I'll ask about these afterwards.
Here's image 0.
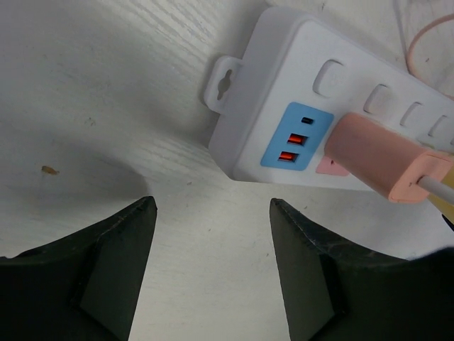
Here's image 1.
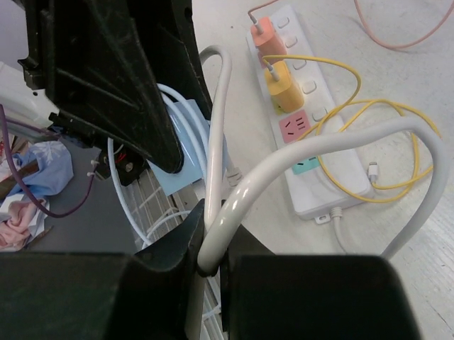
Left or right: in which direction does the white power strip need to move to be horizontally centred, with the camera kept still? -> left
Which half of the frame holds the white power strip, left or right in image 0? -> right
